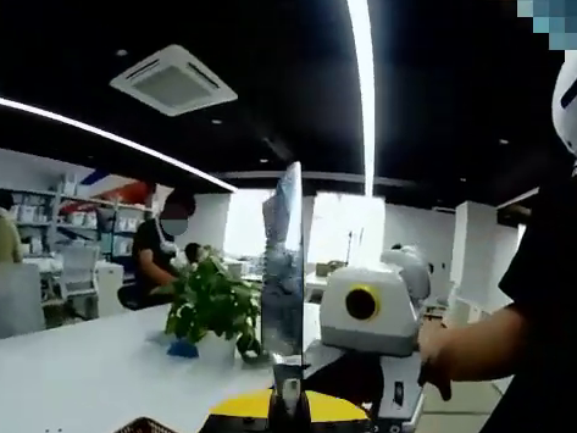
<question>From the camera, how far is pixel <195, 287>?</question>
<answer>about 75.5 centimeters</answer>
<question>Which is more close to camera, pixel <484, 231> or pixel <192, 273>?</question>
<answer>pixel <192, 273></answer>
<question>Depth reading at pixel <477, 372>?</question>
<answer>about 20.2 centimeters</answer>
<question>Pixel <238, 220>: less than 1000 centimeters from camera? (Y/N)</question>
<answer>Y</answer>
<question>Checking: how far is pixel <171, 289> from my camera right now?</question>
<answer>about 73.8 centimeters</answer>
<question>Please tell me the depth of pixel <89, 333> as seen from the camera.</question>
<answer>about 72.5 centimeters</answer>
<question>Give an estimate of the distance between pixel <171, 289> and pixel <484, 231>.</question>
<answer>about 435.2 centimeters</answer>
